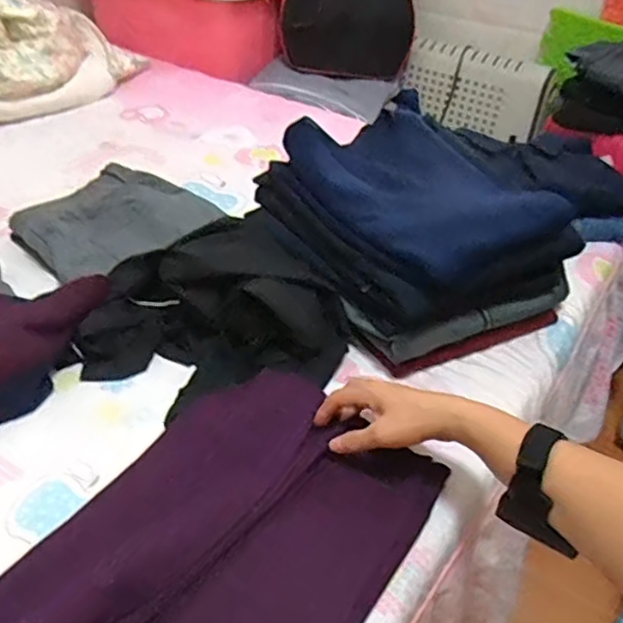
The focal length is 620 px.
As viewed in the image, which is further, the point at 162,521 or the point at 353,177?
the point at 353,177

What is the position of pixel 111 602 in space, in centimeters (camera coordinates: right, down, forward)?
(-15.0, 21.9, 46.7)

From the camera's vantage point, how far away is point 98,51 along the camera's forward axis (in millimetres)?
1386

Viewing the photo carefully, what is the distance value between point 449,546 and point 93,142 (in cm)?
100.5

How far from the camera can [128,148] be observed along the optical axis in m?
1.179

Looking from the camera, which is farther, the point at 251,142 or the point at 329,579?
the point at 251,142

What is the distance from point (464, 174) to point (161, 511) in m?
0.544

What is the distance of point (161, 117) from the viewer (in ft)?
4.235

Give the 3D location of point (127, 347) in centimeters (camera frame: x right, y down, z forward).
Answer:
(-21.1, 4.2, 71.0)

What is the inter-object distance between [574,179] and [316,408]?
0.601 meters

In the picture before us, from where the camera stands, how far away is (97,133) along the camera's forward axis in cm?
122.8

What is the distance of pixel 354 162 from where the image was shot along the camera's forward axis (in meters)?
0.806

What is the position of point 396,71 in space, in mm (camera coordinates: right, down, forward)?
(225, -639, 1655)

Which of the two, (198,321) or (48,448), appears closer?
(48,448)

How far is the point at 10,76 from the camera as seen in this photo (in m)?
1.208

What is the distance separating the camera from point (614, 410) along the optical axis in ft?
4.631

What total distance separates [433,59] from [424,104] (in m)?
0.110

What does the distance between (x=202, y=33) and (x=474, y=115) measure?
73.7cm

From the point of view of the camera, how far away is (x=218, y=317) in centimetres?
68.6

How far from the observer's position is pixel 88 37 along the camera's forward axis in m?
1.380

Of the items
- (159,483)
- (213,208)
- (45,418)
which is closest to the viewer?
(159,483)

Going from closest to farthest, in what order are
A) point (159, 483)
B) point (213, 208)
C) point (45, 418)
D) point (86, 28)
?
1. point (159, 483)
2. point (45, 418)
3. point (213, 208)
4. point (86, 28)

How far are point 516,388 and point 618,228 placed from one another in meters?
0.401
